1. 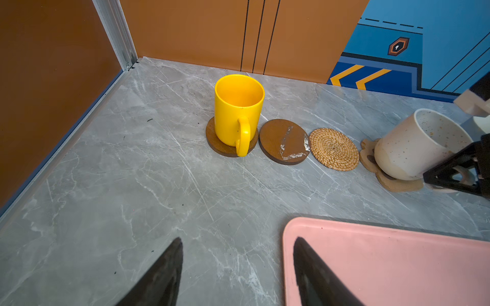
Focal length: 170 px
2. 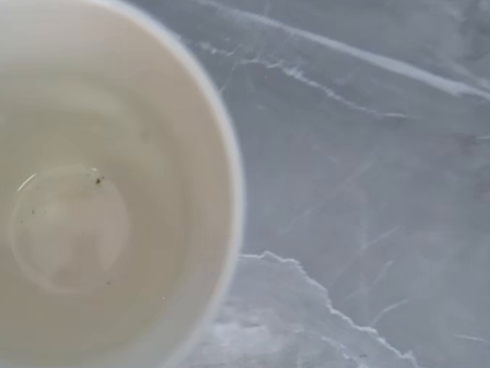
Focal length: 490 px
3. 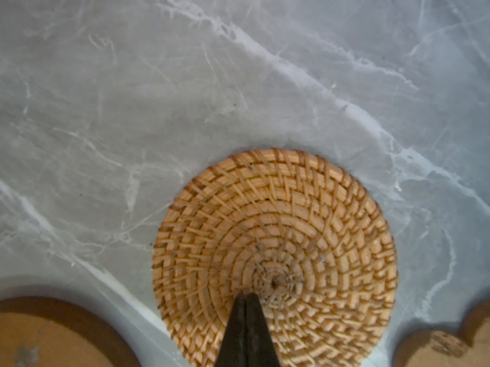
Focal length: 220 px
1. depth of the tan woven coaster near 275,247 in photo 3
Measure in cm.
9.6 cm or so.
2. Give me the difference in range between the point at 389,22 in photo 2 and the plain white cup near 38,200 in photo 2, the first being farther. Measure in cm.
Estimated 6.5 cm.
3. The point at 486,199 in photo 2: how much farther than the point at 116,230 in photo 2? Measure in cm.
My estimate is 5.8 cm.
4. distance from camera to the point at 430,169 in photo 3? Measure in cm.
The camera is 9.6 cm from the point at 430,169 in photo 3.
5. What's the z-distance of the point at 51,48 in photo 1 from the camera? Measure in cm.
It's 32.8 cm away.
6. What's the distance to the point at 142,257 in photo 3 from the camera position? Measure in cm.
I'd estimate 10.2 cm.
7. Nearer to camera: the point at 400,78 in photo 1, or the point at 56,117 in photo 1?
The point at 56,117 in photo 1 is nearer.
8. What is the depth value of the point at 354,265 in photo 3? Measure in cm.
9.4 cm, roughly.
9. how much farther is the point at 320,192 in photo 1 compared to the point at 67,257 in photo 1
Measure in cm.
Depth difference is 8.9 cm.
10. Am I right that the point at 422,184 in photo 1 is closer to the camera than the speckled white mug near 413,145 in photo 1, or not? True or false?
false
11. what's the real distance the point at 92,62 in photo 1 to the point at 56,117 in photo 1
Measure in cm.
Just about 15.6 cm.
